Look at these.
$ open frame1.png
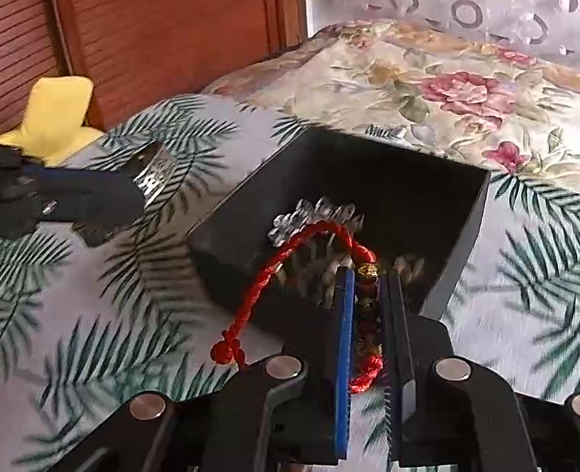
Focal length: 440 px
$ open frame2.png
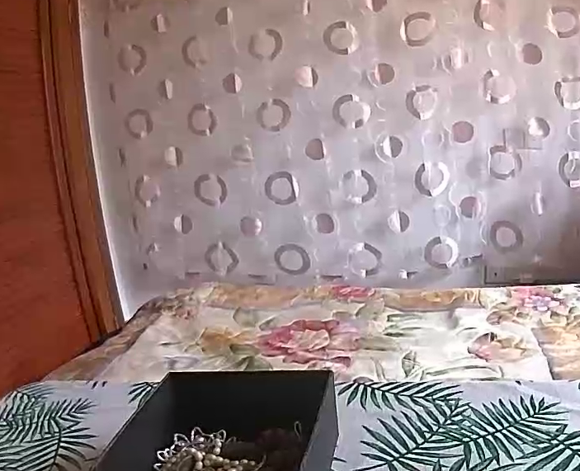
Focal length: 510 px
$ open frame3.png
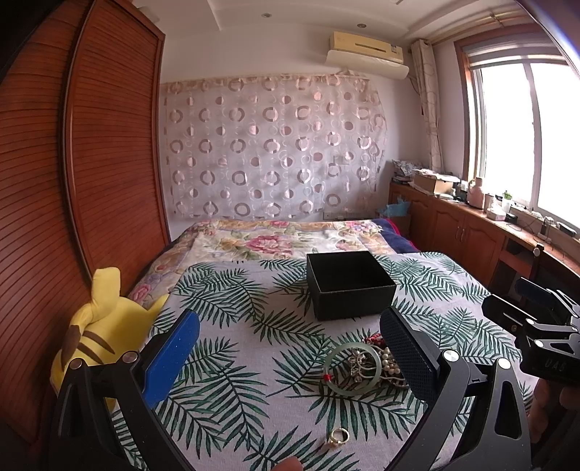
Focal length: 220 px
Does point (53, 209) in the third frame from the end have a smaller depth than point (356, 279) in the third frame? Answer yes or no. Yes.
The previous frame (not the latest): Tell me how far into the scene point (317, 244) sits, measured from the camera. Approximately 87.8 inches.
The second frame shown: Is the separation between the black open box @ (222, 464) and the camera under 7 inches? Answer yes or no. No.
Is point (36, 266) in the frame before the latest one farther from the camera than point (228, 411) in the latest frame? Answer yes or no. Yes.
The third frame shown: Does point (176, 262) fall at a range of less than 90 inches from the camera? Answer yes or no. Yes.
